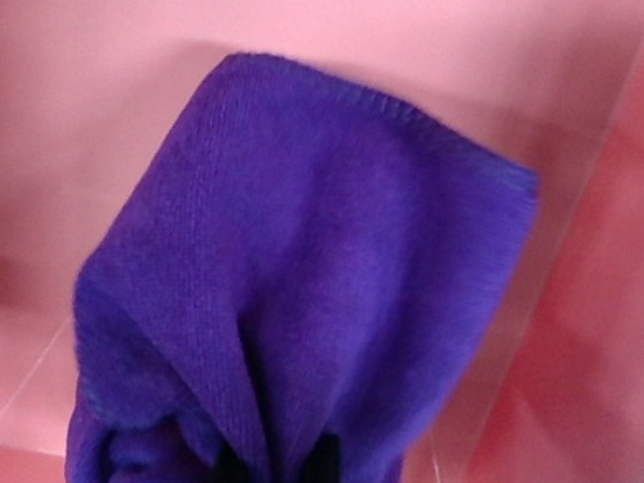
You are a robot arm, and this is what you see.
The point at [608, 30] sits nineteen centimetres from the camera.
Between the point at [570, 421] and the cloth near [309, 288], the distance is eleven centimetres.
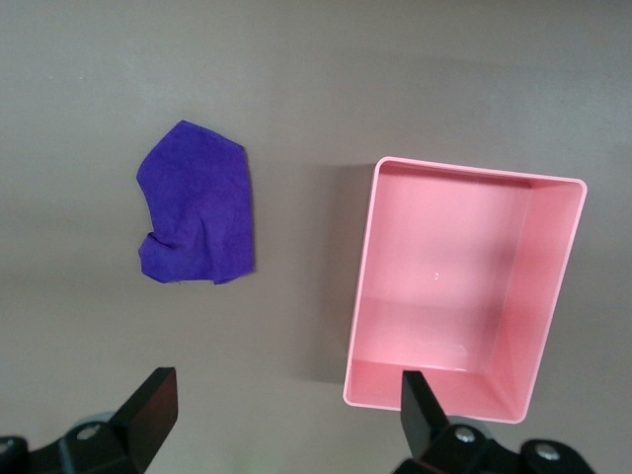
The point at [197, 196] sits fifty-three centimetres from the camera.
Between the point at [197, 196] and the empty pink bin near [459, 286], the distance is forty centimetres.
